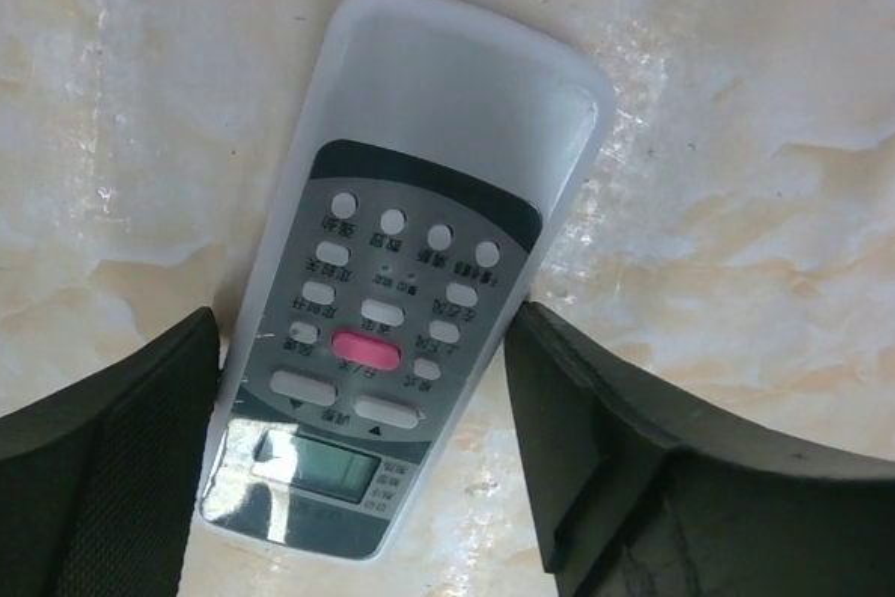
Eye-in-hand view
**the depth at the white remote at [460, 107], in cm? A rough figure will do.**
11 cm

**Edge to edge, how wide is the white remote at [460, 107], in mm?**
52 mm

